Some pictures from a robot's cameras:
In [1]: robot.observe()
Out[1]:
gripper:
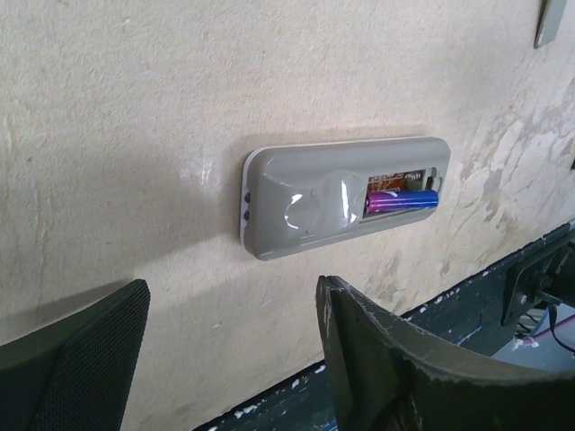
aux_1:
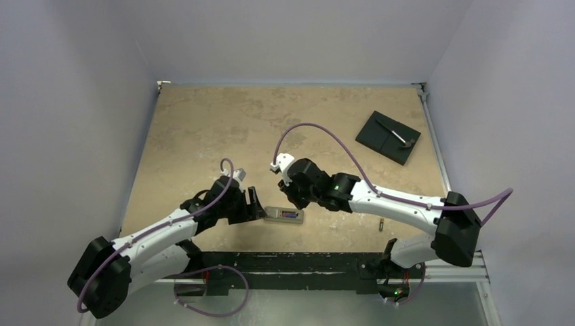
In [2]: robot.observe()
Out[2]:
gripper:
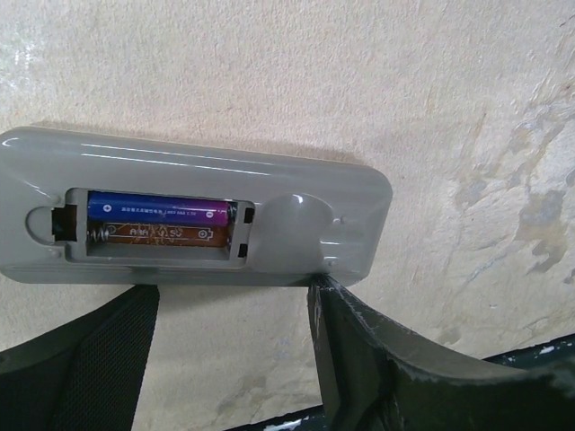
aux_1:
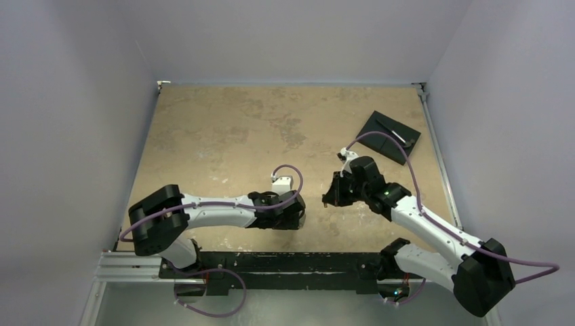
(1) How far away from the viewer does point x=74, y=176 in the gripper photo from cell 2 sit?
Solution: 10.5 cm
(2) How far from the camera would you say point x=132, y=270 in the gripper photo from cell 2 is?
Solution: 12.2 cm
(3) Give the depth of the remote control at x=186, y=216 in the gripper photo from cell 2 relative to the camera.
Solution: 12.0 cm
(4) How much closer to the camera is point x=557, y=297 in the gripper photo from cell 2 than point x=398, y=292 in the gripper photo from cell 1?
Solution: 6.1 cm
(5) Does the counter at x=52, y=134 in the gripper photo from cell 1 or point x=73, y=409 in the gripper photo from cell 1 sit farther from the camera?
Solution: the counter at x=52, y=134 in the gripper photo from cell 1
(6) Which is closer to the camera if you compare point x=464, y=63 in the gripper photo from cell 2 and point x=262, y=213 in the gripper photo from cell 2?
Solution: point x=262, y=213 in the gripper photo from cell 2
